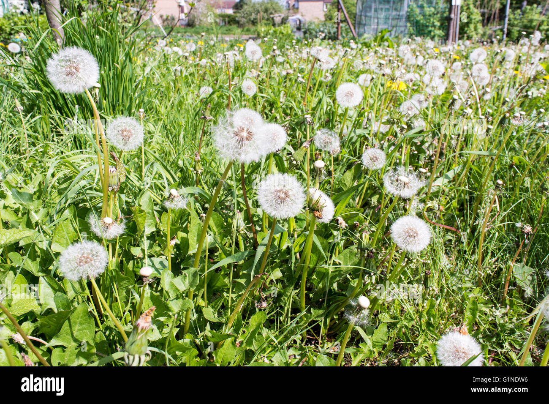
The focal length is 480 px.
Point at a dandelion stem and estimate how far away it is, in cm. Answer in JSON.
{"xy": [203, 237], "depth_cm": 39.0}
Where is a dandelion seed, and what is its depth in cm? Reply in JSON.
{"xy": [72, 70], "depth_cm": 41.4}
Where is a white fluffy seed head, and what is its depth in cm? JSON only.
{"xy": [241, 137], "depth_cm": 36.2}
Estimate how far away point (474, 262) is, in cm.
54.1
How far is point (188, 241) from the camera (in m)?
0.480
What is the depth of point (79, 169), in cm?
53.1
